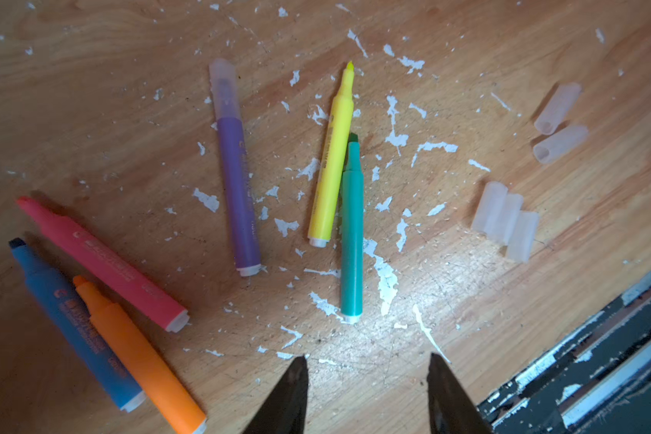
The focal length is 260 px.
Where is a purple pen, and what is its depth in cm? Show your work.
Location: (237, 179)
Opposite edges: (219, 59), (249, 275)
Span in the image = √((249 − 219)² + (275 − 59)²) = 218 px
Actual span ≈ 13.6 cm
Distance = focal length × actual span ÷ span in the image = 260 × 13.6 ÷ 218 = 16.2 cm
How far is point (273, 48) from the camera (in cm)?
18.6
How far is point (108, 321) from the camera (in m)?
0.162
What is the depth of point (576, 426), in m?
0.211
